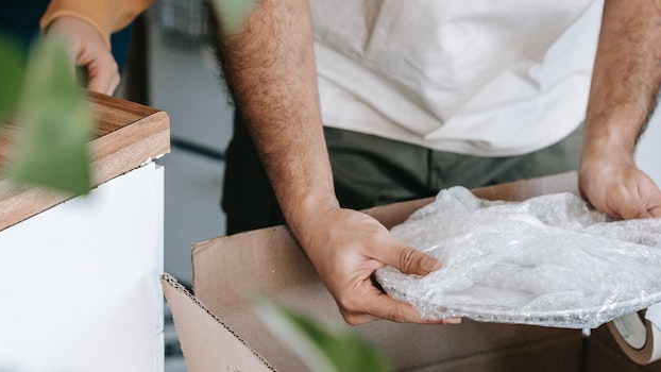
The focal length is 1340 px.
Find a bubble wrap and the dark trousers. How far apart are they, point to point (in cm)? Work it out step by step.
Bubble wrap: pixel (539, 260), depth ≈ 120.3 cm
Dark trousers: pixel (380, 172), depth ≈ 161.7 cm
Difference in the image plane ≈ 14.8 cm
Depth difference = 161.7 - 120.3 = 41.4 cm
Straight-line distance = √(difference in the image plane² + depth difference²) = √(14.8² + 41.4²) = 44.0 cm
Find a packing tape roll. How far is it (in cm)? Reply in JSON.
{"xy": [648, 333], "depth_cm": 134.8}
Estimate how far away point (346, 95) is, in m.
1.57
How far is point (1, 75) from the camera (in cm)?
56.1
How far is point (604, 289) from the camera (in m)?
1.14
